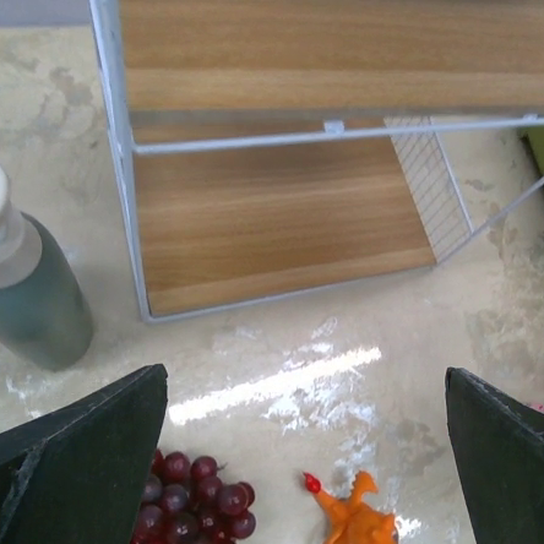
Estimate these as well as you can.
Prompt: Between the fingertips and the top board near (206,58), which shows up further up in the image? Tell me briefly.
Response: The top board near (206,58) is further up in the image.

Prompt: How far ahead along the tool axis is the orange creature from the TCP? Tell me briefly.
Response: About 2.4 cm, forward only.

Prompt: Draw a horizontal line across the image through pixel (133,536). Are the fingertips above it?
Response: Yes.

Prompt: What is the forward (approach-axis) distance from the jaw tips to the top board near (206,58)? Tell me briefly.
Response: Close to 14.0 cm.

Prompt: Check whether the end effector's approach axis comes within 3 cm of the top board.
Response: no

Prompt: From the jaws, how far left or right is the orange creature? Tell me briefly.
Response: 3.4 cm right, approximately.

